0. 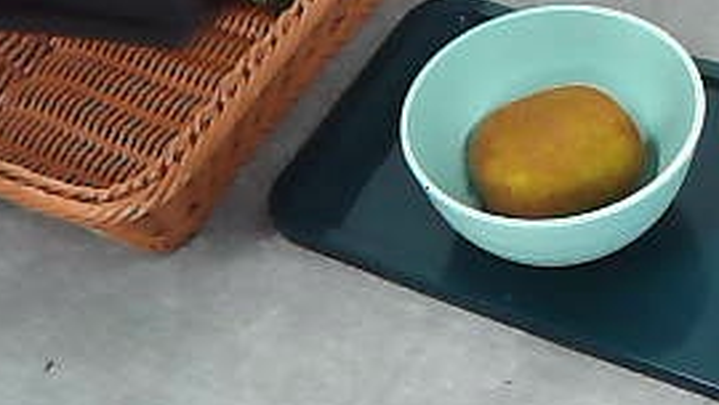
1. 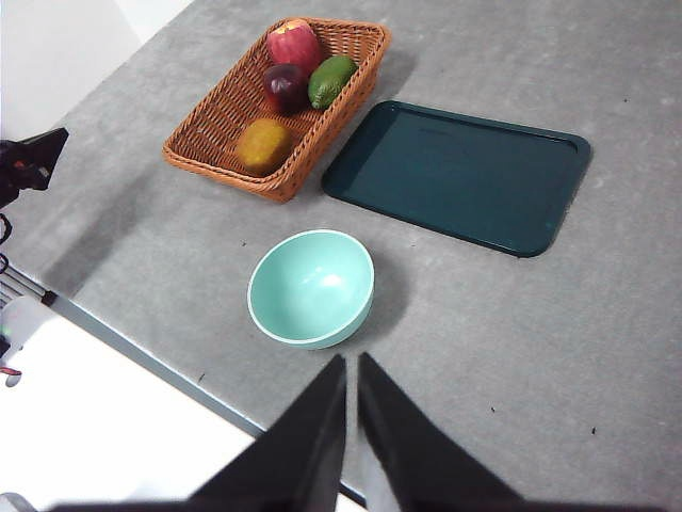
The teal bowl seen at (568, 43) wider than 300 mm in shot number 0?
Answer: no
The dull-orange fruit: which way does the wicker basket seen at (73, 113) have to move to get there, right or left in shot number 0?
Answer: right
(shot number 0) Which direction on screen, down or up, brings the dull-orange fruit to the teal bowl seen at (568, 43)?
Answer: up
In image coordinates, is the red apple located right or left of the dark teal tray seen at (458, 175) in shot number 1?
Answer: left
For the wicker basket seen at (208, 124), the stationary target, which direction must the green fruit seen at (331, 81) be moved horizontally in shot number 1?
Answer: left
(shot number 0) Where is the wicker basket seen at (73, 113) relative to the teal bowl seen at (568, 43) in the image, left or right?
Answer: left
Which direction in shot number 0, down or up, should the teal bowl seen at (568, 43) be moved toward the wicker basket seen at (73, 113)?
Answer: down
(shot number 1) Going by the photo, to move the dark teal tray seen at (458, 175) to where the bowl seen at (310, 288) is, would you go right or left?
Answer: left
